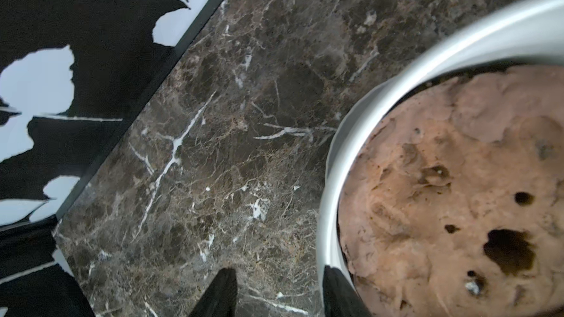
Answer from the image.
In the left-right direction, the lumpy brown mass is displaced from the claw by 111 mm to the right.
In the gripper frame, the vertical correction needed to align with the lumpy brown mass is 9 mm up.
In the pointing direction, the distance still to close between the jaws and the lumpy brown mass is 41 mm.
